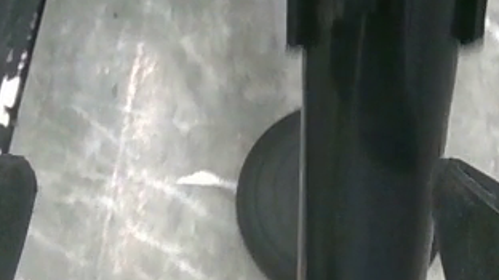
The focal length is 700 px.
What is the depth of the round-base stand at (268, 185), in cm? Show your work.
Actual size ≈ 8.0 cm
Edges: (268, 128), (268, 279)
Size in pixels = 279 - 128 = 151 px
Distance = focal length · actual size / size in pixels = 700 · 8.0 / 151 = 37.1 cm
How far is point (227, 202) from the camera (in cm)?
37.6
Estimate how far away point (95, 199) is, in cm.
38.2
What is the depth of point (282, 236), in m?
0.355
